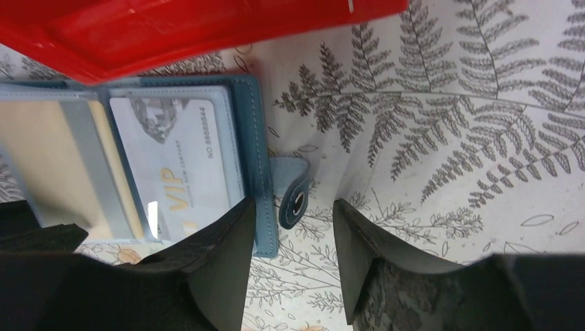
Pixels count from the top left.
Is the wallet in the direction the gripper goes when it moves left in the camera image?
yes
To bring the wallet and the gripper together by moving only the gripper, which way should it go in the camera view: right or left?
left
